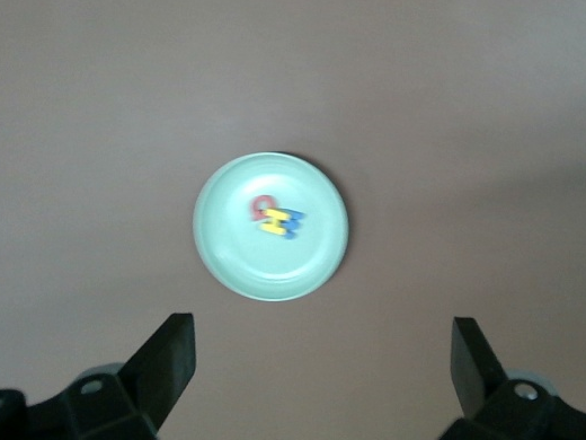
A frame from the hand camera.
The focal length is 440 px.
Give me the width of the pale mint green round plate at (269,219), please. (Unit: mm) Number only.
204
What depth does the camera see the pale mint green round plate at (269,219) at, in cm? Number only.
58.7
